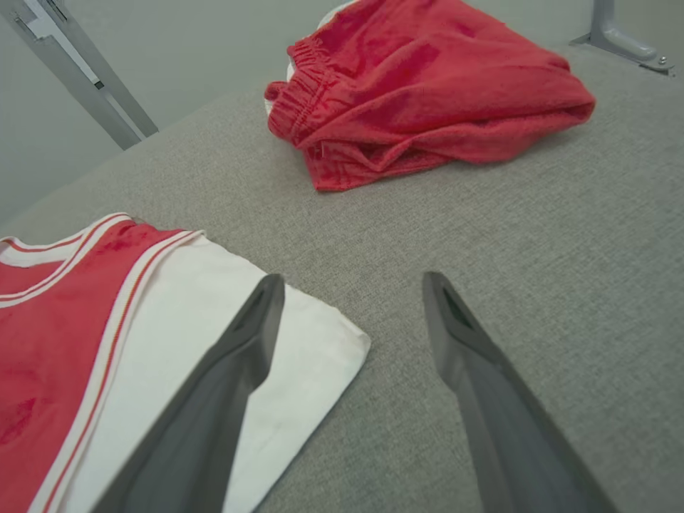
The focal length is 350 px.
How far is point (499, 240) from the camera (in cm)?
15.3
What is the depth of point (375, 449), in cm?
12.1
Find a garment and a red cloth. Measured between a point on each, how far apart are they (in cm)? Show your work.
Garment: at (50, 337), depth ≈ 18.4 cm
Red cloth: at (421, 90), depth ≈ 17.1 cm
Gap across the image ≈ 23.1 cm
Depth gap = 18.4 − 17.1 = 1.3 cm
Total distance = √(gap across the image² + depth gap²) = √(23.1² + 1.3²) = 23.1 cm
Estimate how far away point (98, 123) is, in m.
0.612
